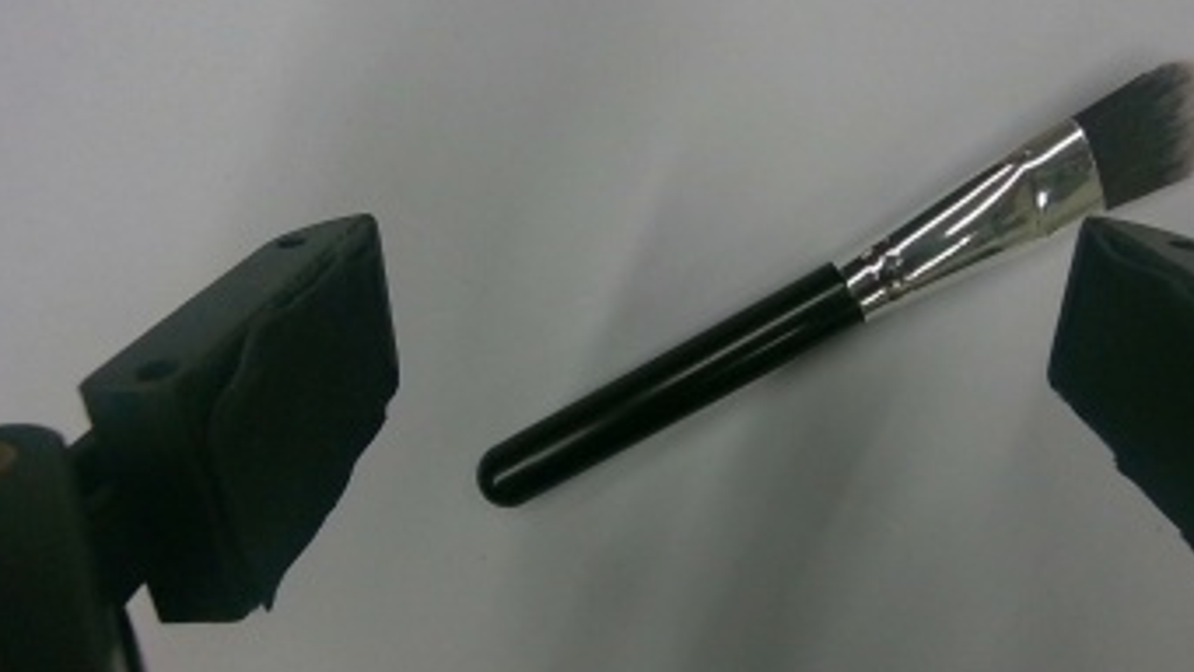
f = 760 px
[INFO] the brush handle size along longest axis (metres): 0.08
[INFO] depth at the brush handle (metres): 0.13
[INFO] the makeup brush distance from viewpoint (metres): 0.13
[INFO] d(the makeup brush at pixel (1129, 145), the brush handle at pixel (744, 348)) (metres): 0.07
